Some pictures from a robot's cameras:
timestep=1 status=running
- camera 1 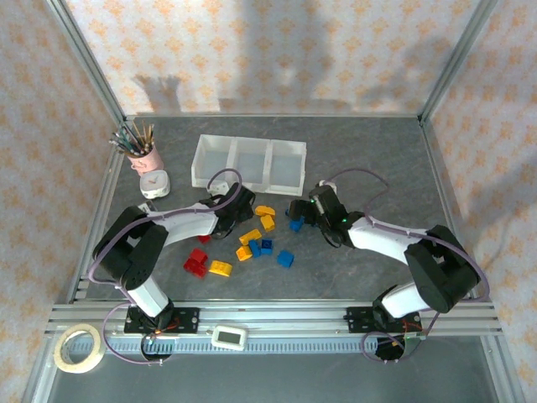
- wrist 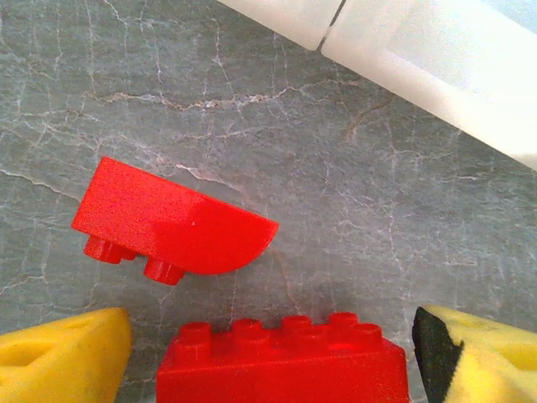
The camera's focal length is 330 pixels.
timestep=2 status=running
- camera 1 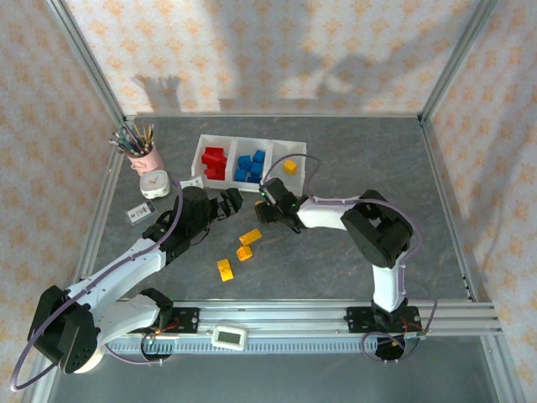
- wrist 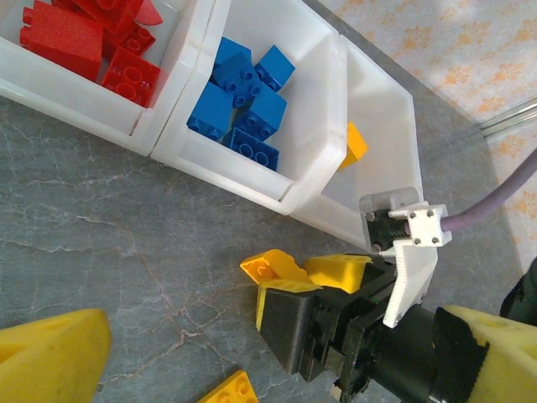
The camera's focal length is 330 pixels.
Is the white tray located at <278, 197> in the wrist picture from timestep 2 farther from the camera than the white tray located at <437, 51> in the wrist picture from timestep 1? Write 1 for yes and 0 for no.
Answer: 1
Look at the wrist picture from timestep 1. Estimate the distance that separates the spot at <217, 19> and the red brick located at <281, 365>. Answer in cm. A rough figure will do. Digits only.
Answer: 12
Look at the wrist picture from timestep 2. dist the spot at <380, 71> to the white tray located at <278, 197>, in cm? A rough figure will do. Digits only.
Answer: 19
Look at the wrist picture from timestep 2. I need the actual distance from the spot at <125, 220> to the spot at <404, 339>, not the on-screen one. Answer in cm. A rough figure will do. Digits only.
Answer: 19
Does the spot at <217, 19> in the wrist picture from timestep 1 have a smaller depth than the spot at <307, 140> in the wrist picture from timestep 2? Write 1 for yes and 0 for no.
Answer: 1
